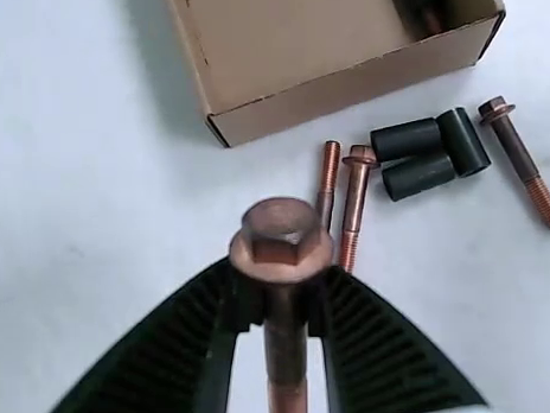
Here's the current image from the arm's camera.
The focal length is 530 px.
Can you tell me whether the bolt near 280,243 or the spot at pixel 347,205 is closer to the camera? The bolt near 280,243 is closer to the camera.
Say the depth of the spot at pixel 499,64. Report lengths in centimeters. Looks like 30 centimeters.
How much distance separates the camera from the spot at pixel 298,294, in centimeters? The depth is 12 centimeters.
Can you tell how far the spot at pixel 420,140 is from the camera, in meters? The spot at pixel 420,140 sits about 0.29 meters away.
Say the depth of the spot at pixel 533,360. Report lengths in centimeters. 26 centimeters or so.
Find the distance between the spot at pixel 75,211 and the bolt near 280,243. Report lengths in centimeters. My estimate is 23 centimeters.
